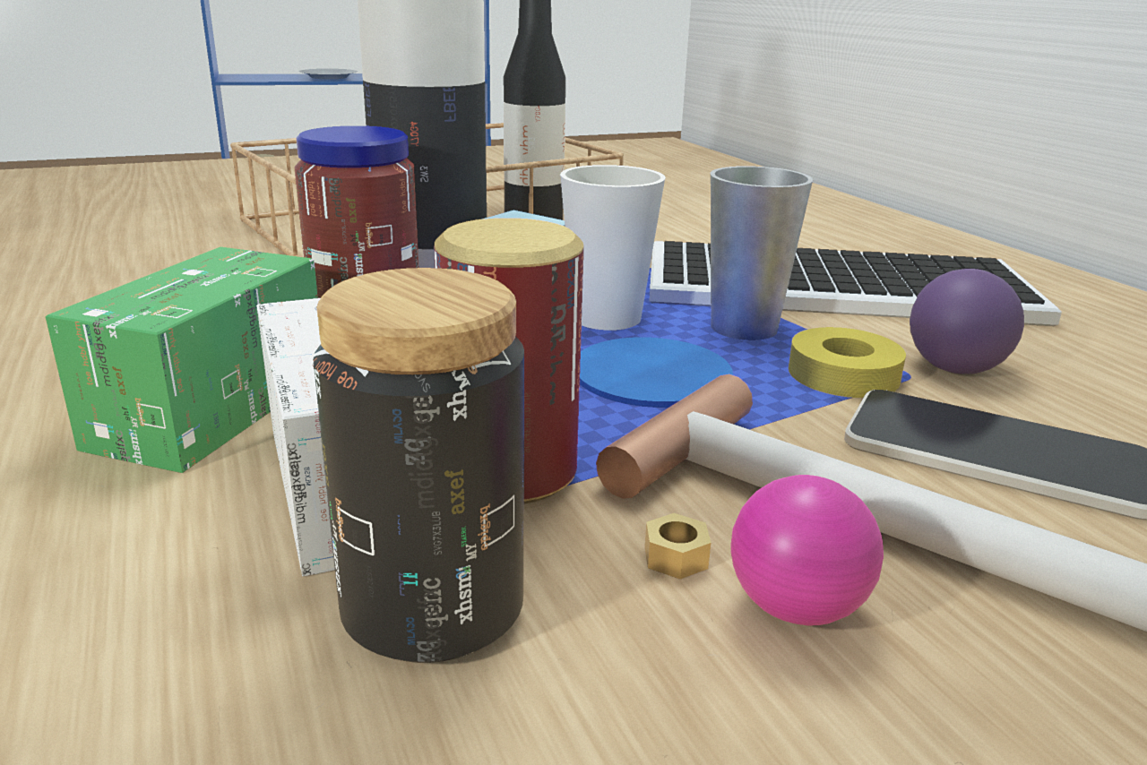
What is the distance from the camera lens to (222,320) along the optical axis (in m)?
0.45

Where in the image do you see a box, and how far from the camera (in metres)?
(173, 356), 0.416 metres

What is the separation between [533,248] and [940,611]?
221 mm

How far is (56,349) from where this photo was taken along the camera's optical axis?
428 mm

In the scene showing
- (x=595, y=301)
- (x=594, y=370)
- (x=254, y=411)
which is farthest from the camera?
(x=595, y=301)

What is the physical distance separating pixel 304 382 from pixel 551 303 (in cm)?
10.7

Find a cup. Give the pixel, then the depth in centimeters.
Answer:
[613,238], 59.2 centimeters

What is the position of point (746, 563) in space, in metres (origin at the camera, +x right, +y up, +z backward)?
(0.064, -0.067, -0.329)

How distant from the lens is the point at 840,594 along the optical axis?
0.32 m

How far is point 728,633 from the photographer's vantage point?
0.34 meters

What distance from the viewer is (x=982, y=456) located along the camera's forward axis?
1.494 feet

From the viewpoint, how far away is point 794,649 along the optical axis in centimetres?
33.2

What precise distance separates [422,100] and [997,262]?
0.49 meters

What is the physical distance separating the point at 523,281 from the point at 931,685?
217 mm

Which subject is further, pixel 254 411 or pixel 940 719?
pixel 254 411

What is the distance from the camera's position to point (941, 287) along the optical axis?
0.55 meters

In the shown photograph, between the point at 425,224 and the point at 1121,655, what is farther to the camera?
the point at 425,224

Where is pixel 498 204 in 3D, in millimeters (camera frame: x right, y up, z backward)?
(-81, 192, -960)

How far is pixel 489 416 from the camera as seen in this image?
0.28m
